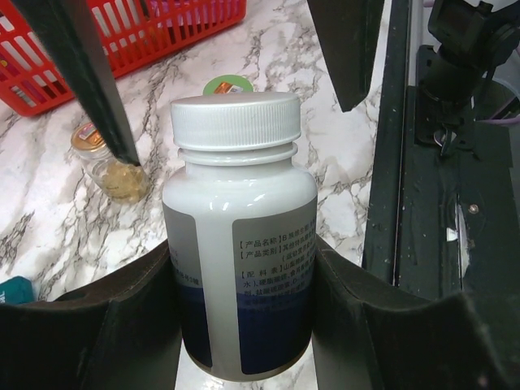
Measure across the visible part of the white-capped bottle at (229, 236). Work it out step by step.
Real size ≈ 4.5 cm
Endpoints: (168, 236), (314, 236)
Size in pixels = 314 - 168 = 146 px
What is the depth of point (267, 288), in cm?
9.1
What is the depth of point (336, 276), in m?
0.09
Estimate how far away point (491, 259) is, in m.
0.32
